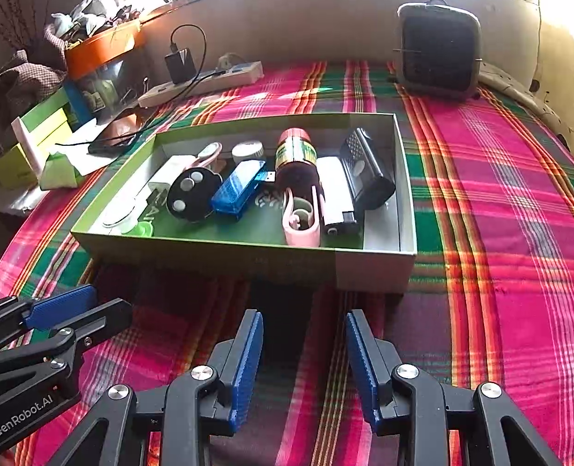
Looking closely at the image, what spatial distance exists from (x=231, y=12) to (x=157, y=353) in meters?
0.649

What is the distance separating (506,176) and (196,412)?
10.81 inches

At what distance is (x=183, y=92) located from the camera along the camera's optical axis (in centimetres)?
46.6

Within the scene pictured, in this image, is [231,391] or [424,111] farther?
[424,111]

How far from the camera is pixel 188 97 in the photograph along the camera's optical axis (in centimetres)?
46.8

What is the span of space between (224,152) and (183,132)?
0.166 feet

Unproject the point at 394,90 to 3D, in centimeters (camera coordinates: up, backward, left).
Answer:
(20.4, -34.5, -14.9)

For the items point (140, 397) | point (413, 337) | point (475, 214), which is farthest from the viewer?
point (475, 214)

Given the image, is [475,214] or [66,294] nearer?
[66,294]

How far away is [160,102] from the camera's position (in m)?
0.482

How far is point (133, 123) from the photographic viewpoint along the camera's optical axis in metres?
0.393

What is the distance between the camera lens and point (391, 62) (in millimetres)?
451

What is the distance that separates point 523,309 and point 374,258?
0.101 metres

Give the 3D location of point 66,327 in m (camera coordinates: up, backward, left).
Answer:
(-0.047, -0.110, 0.116)

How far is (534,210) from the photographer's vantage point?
0.531ft

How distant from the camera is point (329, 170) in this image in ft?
0.677

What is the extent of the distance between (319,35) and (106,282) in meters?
0.559

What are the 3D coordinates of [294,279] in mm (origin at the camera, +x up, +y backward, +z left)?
(-25, -150, -4)

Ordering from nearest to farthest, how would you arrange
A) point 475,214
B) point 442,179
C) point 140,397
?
point 140,397 → point 475,214 → point 442,179

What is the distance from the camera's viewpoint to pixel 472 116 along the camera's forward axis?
275mm

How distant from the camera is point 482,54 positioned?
37.8 centimetres

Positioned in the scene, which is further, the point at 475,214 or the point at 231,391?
the point at 475,214

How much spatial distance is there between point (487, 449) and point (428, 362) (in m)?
0.079
